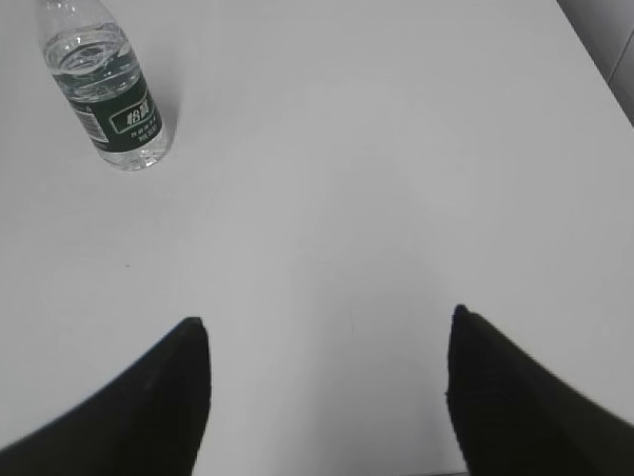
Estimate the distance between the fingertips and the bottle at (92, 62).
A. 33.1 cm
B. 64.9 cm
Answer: A. 33.1 cm
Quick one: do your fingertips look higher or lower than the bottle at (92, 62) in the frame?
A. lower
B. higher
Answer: A. lower
